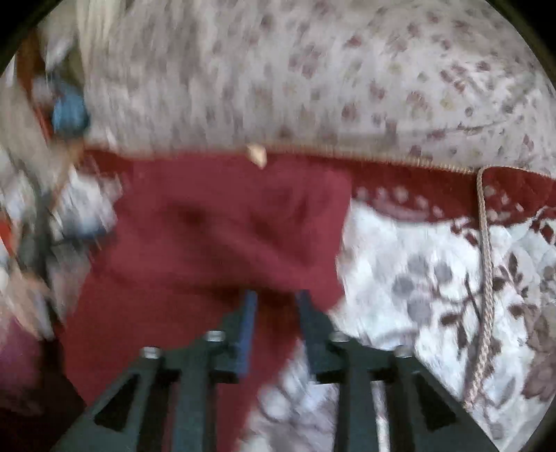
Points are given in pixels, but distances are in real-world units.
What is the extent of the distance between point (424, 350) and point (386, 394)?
9.4 cm

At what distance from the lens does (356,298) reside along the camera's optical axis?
15.8 cm

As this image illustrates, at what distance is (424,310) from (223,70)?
467mm

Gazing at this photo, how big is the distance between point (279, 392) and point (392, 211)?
20.9 centimetres

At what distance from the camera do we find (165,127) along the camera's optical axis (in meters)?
0.401

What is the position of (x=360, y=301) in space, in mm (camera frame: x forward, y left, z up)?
(156, -68, -50)

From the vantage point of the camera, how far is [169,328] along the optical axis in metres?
0.157

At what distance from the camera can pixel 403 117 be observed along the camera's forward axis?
24.2 centimetres

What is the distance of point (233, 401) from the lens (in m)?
0.119

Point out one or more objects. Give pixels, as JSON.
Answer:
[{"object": "braided beige cord", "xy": [488, 275]}]

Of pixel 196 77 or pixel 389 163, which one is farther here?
pixel 196 77

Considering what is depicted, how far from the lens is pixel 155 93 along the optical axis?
378mm

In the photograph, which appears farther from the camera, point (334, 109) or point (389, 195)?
point (334, 109)

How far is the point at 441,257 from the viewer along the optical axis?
0.164 metres

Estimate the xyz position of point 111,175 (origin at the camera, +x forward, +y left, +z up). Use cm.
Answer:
(45.4, 46.4, 18.0)

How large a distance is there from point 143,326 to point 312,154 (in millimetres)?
321

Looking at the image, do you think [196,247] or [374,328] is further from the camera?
[196,247]

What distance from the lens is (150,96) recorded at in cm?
38.5
